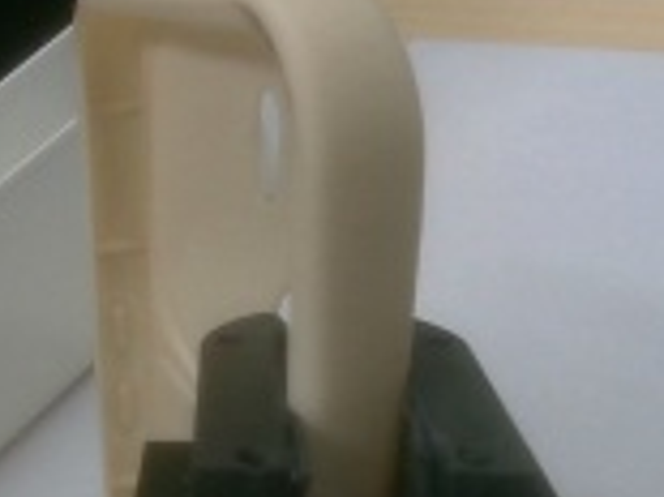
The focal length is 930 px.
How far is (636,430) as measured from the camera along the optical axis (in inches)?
10.75

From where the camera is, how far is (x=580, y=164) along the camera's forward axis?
375mm

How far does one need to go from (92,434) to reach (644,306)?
0.686 feet

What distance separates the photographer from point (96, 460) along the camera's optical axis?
1.141 feet

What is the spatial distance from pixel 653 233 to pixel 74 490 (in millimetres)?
228

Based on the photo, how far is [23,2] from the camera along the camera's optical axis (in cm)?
104.2

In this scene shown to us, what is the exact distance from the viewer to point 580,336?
1.006 feet

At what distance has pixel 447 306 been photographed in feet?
1.119

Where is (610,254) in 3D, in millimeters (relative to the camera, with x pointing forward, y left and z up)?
(330, -94, -3)

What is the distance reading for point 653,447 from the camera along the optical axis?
10.52 inches

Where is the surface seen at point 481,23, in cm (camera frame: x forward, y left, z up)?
(53.3, -8.0, 12.2)

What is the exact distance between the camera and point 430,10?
22.52 inches

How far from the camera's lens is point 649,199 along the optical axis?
0.344 meters

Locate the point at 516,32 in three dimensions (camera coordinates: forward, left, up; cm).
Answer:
(51.2, -9.5, 11.2)
